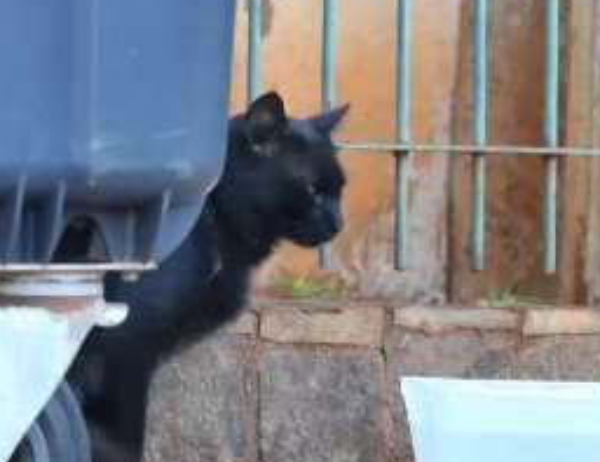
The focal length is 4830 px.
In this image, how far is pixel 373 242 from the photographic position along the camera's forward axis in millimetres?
10513

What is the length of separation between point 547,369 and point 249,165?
0.68 m

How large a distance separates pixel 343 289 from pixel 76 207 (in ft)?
14.9

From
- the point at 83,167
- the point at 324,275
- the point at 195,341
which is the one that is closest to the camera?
the point at 83,167

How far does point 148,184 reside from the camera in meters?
5.71

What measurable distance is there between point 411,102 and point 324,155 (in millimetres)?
1854

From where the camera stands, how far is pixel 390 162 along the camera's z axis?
10.4 meters

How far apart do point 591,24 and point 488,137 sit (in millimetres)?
691

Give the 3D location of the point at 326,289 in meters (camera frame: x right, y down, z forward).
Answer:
(0.05, 0.12, 9.71)

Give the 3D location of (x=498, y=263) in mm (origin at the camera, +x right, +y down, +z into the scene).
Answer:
(439, 73, 10715)

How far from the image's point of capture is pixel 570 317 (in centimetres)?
886

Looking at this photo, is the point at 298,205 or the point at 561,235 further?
the point at 561,235

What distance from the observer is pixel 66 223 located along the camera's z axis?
18.9 ft

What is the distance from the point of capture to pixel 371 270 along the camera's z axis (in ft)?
34.6

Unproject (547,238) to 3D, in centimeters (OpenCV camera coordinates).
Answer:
(46, 1, 895)

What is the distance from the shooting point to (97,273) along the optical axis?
5.79 metres

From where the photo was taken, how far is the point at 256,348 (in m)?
8.58

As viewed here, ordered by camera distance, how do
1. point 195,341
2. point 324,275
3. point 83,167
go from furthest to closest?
point 324,275 > point 195,341 > point 83,167

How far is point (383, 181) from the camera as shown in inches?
415

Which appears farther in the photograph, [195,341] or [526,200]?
[526,200]

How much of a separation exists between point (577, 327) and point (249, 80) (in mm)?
751

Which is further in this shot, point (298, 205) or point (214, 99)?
point (298, 205)

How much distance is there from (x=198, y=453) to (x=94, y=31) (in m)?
2.98
